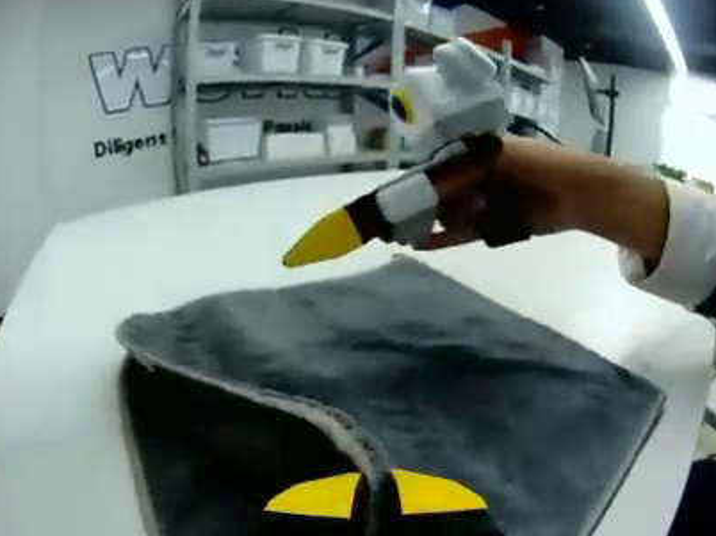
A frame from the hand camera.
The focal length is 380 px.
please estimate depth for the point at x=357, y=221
227 mm.
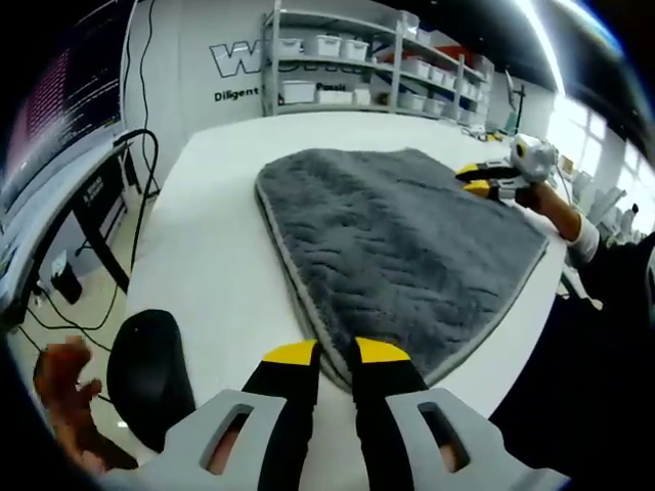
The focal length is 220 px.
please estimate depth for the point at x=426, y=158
388 mm.
